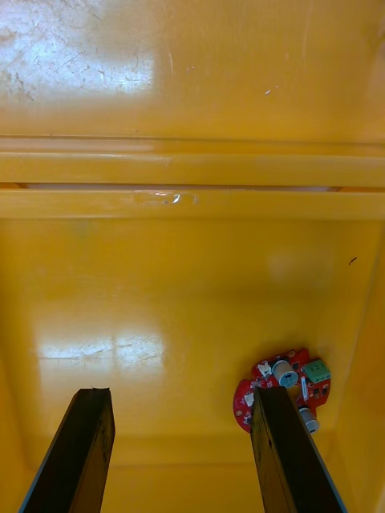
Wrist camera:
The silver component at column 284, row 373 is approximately 1.5 cm in width.
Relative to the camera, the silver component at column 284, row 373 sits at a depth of 24.6 cm.
